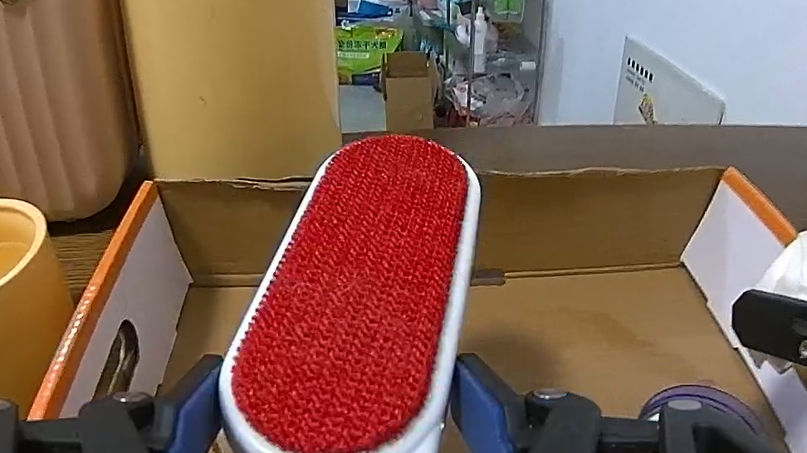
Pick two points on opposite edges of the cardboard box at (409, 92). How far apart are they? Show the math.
Real size ~ 17.7 cm
Opposite edges: (383, 92), (435, 92)
Size in pixels = 435 - 383 = 52 px
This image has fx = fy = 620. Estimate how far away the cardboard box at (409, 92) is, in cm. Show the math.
Depth = focal length * real size / size in pixels = 620 * 17.7 / 52 = 211.0 cm
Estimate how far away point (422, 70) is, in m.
2.085
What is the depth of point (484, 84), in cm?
203.2
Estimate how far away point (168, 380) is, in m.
0.287
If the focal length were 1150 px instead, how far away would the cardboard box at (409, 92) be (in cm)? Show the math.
Depth = focal length * real size / size in pixels = 1150 * 17.7 / 52 = 391.4 cm
